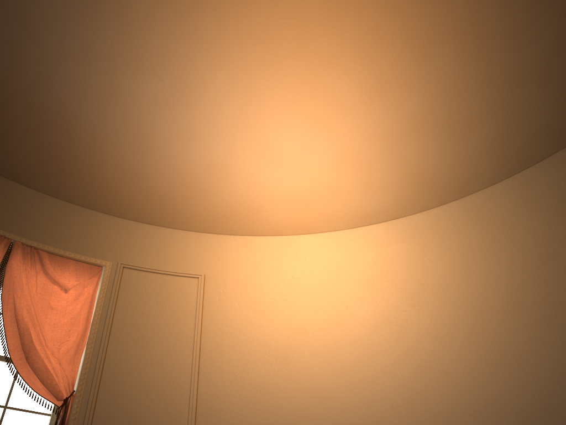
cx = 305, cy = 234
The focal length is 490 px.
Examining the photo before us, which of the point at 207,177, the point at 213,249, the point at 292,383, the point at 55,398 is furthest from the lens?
the point at 213,249

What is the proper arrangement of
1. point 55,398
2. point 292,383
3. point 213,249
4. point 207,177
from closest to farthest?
point 55,398
point 292,383
point 207,177
point 213,249

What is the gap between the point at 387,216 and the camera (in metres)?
4.55

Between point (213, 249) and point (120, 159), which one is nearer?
point (120, 159)

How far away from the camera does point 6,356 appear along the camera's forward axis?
3.14 meters

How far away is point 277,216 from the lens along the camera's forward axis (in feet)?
14.5

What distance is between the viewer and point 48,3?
291 centimetres

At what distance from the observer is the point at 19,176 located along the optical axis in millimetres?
3844

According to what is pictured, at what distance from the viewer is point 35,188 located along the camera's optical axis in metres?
3.95

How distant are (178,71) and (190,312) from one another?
6.00ft

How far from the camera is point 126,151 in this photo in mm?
3757

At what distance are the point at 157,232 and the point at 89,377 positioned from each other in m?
1.44

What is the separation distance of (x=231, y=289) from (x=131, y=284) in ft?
2.65

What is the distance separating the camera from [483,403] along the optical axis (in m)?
3.35

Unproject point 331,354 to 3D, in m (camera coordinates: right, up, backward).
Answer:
(0.20, -0.93, -3.81)

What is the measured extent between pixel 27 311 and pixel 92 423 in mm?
894

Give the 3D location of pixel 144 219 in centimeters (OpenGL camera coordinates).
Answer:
(-142, 14, -431)

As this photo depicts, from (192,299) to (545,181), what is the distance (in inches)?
121

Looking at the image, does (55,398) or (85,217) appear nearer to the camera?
(55,398)

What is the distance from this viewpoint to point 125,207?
165 inches

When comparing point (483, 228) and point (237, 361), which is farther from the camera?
point (483, 228)

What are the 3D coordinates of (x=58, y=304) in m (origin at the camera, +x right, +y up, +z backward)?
(-1.79, -0.50, -3.55)

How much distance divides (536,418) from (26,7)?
13.3 feet
